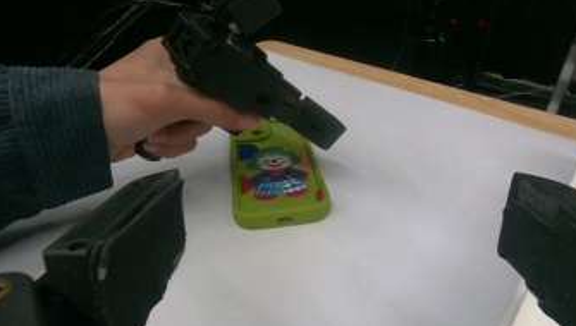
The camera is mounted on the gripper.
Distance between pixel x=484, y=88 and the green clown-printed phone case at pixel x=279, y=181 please Around 1959 mm.
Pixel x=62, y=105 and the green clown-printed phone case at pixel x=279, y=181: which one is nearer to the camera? It looks like pixel x=62, y=105 is nearer.
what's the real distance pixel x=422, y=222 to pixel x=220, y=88 Somewhere around 176 mm.
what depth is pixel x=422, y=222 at Pixel x=422, y=222 sits about 279 mm away.
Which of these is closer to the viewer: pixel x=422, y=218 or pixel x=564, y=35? Should be pixel x=422, y=218.
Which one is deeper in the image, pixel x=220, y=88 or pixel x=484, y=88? That would be pixel x=484, y=88.
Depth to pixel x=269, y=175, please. Roughly 319 mm from the viewpoint.
